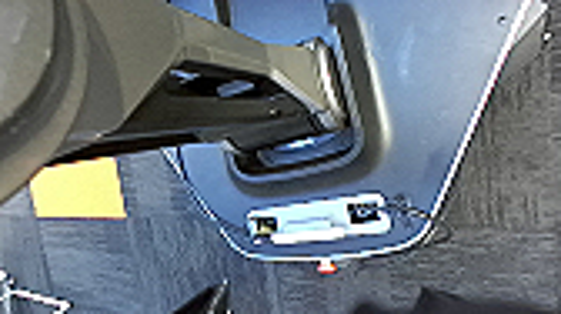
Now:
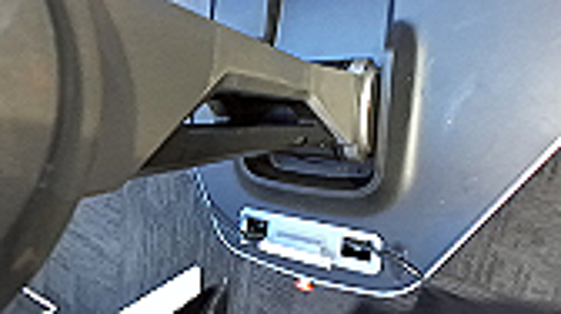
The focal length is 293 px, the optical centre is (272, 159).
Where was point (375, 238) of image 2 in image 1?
[378, 197]
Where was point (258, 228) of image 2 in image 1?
[268, 225]
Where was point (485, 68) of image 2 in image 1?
[419, 16]
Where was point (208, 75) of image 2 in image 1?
[173, 45]
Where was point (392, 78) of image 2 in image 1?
[343, 48]
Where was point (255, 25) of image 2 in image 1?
hidden
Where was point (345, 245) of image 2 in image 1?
[352, 214]
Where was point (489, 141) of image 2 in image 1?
[444, 76]
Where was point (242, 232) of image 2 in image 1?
[253, 234]
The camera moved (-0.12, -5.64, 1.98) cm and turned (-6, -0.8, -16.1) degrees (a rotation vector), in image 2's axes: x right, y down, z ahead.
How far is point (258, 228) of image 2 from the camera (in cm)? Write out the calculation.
Match in image 1: (268, 225)
Lens distortion: small
Without the rotation = (268, 225) rotated by (6, 0.8, 16.1) degrees = (258, 191)
Disparity in y = 191 - 228 = -37 px
Pixels from centre = 191 - 159 = 32 px
Depth = (focal length * move down - pixels from centre * move ahead) / disparity = (293 * (-5.64) - 32 * 1.98) / (-37) = (-1652.52 - 63.36) / (-37) = -1715.88 / (-37) = 46.4 cm
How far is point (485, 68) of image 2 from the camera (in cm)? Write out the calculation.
Match in image 1: (419, 16)
Lens distortion: small
Without the rotation = (419, 16) rotated by (6, 0.8, 16.1) degrees = (472, 26)
Disparity in y = 26 - 68 = -42 px
Pixels from centre = 26 - 159 = -133 px
Depth = (focal length * move down - pixels from centre * move ahead) / disparity = (293 * (-5.64) - (-133) * 1.98) / (-42) = (-1652.52 - (-263.34)) / (-42) = -1389.18 / (-42) = 33.1 cm
